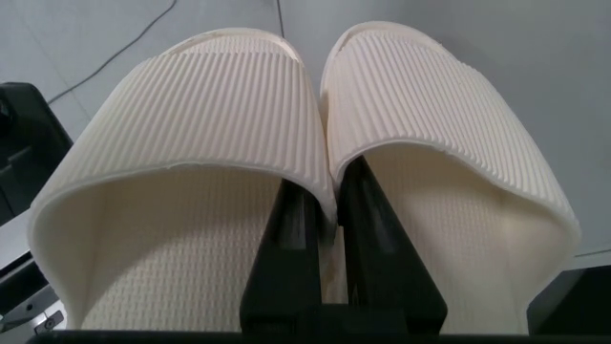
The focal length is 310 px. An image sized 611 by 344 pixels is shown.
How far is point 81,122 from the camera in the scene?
859 mm

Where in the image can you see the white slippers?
(191, 124)
